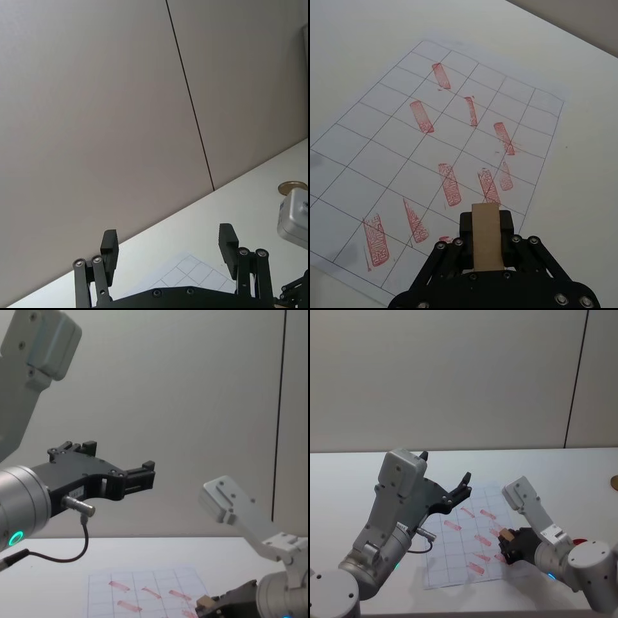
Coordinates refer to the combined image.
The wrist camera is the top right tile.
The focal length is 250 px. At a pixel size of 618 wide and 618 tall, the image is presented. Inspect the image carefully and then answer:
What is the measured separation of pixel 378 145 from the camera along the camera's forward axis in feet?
0.779

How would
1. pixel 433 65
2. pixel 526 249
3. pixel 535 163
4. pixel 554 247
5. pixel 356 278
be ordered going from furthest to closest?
pixel 433 65 > pixel 535 163 > pixel 554 247 > pixel 356 278 > pixel 526 249

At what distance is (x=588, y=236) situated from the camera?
8.57 inches

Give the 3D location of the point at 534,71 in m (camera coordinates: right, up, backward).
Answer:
(0.089, 0.104, -0.315)

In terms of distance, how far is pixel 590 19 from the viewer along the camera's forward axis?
1.154 ft

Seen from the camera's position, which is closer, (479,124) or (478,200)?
(478,200)

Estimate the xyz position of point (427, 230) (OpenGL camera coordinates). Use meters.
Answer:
(-0.029, -0.061, -0.202)

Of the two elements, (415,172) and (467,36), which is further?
(467,36)

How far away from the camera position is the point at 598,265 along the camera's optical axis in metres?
0.206

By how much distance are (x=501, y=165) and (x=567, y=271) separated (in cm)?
10.7

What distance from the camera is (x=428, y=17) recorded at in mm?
336

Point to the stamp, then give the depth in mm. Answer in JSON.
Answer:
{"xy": [486, 235], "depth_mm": 158}

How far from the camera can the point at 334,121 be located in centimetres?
24.5

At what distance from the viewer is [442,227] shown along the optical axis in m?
0.205

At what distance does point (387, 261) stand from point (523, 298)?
0.387ft

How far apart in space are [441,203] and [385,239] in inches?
2.00

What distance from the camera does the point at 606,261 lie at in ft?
0.685

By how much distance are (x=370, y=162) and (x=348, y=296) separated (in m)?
0.104
